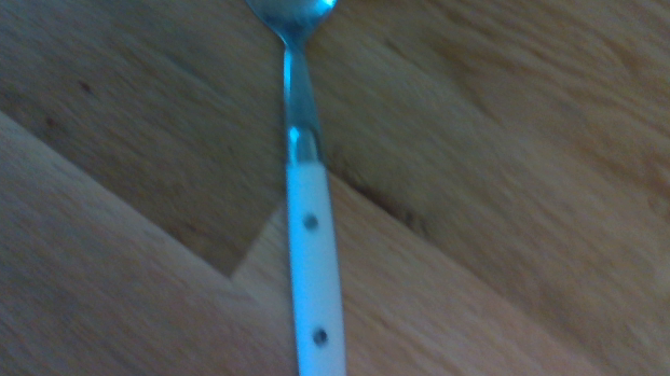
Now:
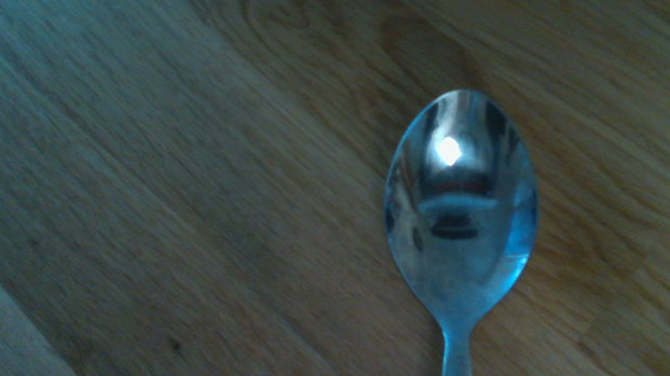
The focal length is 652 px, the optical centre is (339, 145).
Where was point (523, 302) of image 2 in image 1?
[344, 19]
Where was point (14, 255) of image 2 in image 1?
out of view
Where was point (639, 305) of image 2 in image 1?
[426, 9]
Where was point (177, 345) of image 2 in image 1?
[86, 86]
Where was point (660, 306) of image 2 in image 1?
[442, 7]
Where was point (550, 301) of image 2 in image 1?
[364, 15]
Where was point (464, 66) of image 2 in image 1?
out of view
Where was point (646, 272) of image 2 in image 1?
out of view
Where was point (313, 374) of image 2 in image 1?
[195, 91]
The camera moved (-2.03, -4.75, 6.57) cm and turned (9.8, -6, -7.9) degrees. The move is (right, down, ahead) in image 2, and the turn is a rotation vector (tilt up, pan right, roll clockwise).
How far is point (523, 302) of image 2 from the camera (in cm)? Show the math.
Same point in image 1: (344, 19)
Lens distortion: small
Corrected for the turn = (344, 19) rotated by (-9.8, 6, 7.9) degrees = (421, 138)
Shift in y = 138 - 302 = -164 px
Pixels from centre = 138 - 145 = -7 px
Depth = (focal length * move down - pixels from centre * move ahead) / shift = (652 * (-4.75) - (-7) * 6.57) / (-164) = (-3097 - (-45.99)) / (-164) = -3051.01 / (-164) = 18.6 cm
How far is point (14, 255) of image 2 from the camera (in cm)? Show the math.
Same point in image 1: out of view, so can't triangulate
Depth by eye ≈ 19.9 cm
